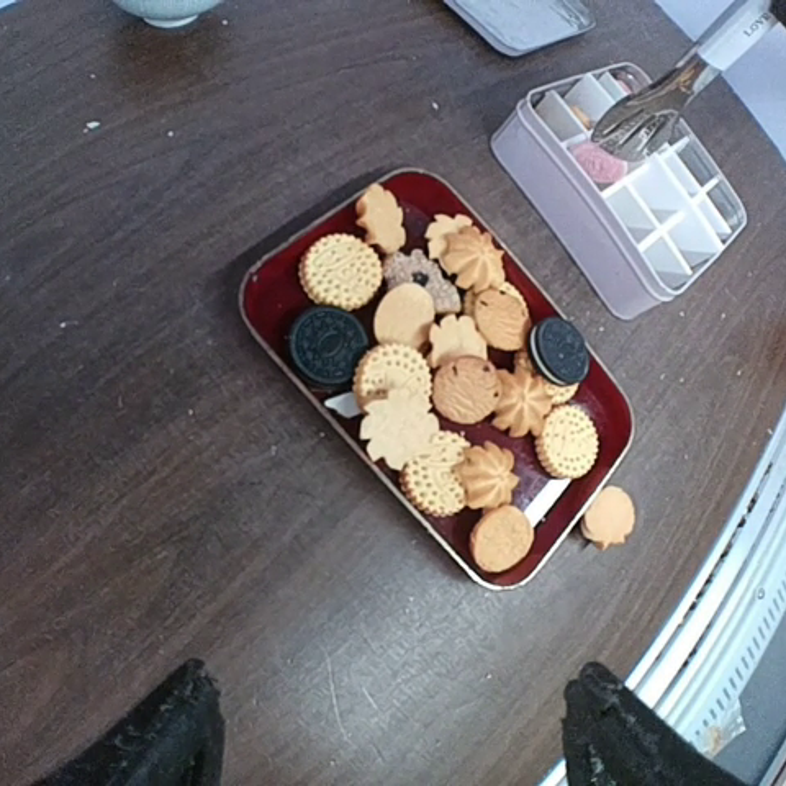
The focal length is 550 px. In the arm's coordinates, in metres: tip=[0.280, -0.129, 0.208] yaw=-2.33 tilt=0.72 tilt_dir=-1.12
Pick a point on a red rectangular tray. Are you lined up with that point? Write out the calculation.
Red rectangular tray: pixel (272, 284)
Going straight down, the gripper lands at: (280, 593)
Offset right in the image ≈ -0.015 m
Offset up in the image ≈ 0.172 m
Image right, in the arm's axes = (cos(yaw), sin(yaw)) = (cos(-2.33), sin(-2.33)) = (-0.688, -0.725)
Image up, in the arm's axes = (-sin(yaw), cos(yaw)) = (0.725, -0.688)
Move = offset right * image right + offset up * image up = -0.015 * (-0.688, -0.725) + 0.172 * (0.725, -0.688) = (0.135, -0.107) m
Goal = tip + move = (0.280, -0.129) + (0.135, -0.107) = (0.415, -0.236) m
Length of the move = sqrt(0.135^2 + (-0.107)^2) = 0.172 m
Lined up (within 0.02 m)? 0.172 >= 0.02, so no
